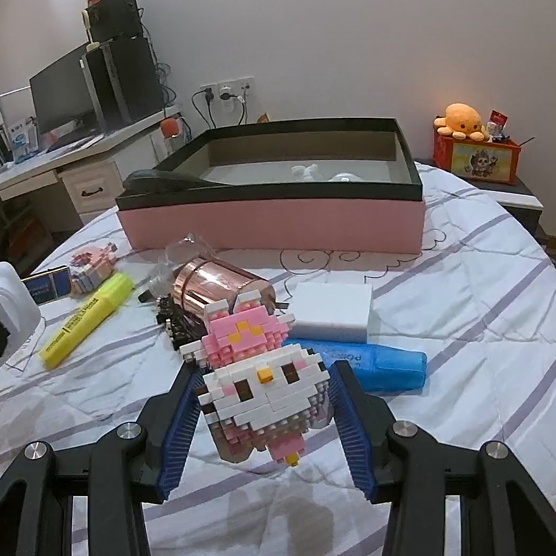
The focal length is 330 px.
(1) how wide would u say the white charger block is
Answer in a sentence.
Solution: For the white charger block, the width is 1.8 in.
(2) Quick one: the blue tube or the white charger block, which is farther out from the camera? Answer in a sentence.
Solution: Between the blue tube and the white charger block, the one that lies farther from the camera is the white charger block.
